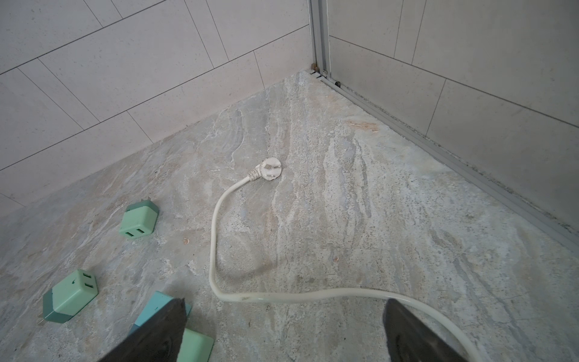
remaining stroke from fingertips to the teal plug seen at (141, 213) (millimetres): 199
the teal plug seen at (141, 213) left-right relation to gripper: left
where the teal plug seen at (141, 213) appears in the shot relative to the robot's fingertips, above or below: above
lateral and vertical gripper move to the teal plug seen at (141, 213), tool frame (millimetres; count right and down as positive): [-200, 70]
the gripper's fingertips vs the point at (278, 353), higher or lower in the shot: higher
